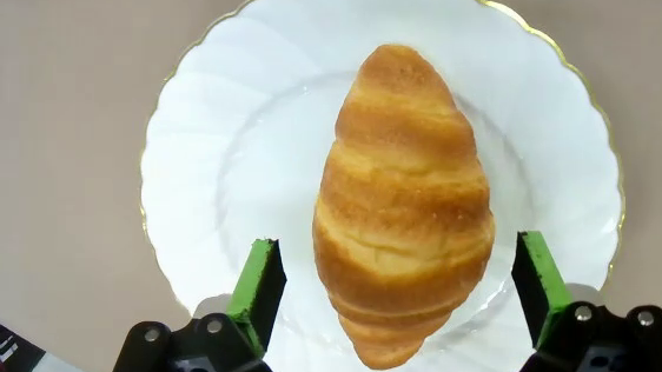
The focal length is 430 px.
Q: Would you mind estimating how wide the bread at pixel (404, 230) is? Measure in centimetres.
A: Just about 6.6 cm.
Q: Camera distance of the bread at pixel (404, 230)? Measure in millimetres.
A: 135 mm, roughly.
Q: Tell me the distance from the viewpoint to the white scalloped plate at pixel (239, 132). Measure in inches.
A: The depth is 6.8 in.
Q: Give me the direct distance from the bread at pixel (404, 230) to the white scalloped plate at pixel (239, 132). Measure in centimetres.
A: 8.3 cm or so.
